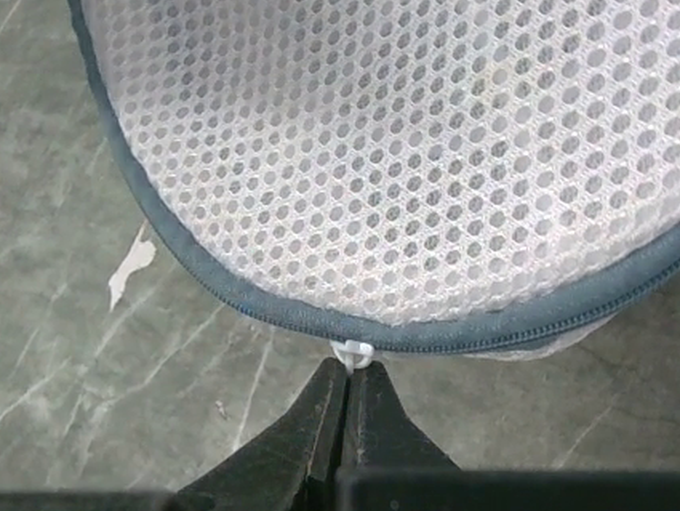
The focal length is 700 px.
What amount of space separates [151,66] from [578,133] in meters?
0.093

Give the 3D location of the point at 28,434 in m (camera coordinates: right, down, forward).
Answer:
(-0.136, 0.079, 0.308)

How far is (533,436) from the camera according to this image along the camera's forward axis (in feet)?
0.692

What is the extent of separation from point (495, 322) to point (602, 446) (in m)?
0.106

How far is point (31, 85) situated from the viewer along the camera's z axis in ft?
1.136

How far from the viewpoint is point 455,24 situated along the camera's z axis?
0.131 m

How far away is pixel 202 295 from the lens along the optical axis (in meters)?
0.278

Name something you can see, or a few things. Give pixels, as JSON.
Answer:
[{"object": "grey-blue zip band", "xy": [178, 244]}]

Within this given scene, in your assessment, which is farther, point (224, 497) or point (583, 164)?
point (583, 164)

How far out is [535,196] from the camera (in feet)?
0.390

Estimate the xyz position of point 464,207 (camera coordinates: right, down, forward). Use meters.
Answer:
(0.023, -0.009, 0.124)

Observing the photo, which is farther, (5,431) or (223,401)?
(5,431)

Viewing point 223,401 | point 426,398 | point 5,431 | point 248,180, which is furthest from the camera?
point 5,431

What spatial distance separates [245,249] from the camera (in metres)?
0.142

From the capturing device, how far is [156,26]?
0.156 meters

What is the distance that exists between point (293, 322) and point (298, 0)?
66 mm

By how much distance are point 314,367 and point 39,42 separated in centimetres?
22.1

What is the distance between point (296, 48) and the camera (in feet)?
0.480
